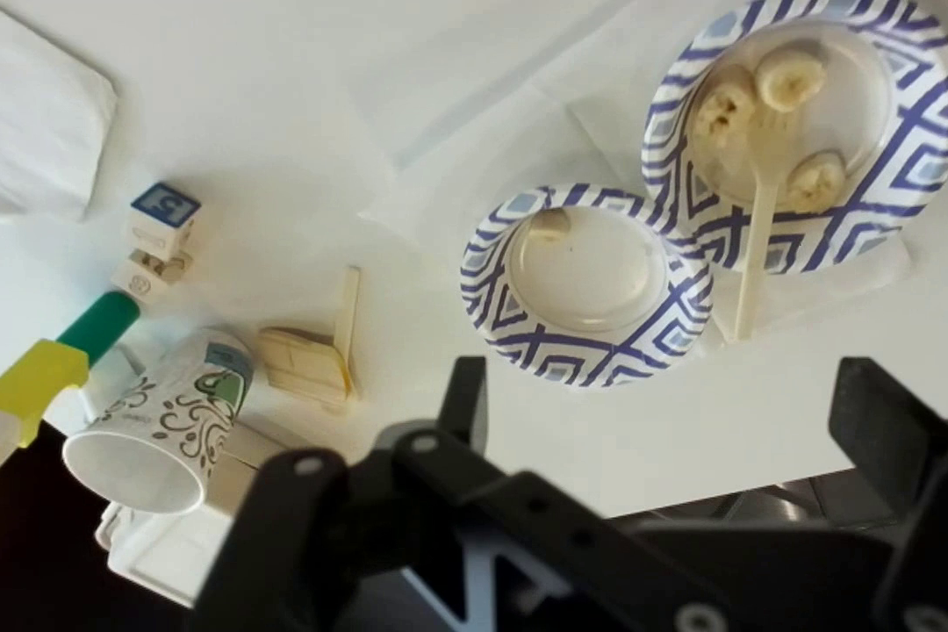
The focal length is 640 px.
In the depth comparison of the blue-and-white patterned bowl at pixel (580, 358) and the fork handle at pixel (767, 190), the closer one is the fork handle.
The blue-and-white patterned bowl at pixel (580, 358) has a width of 14.8 cm.
As the crow flies, the blue-and-white patterned bowl at pixel (580, 358) to the fork handle at pixel (767, 190) is 16.2 cm.
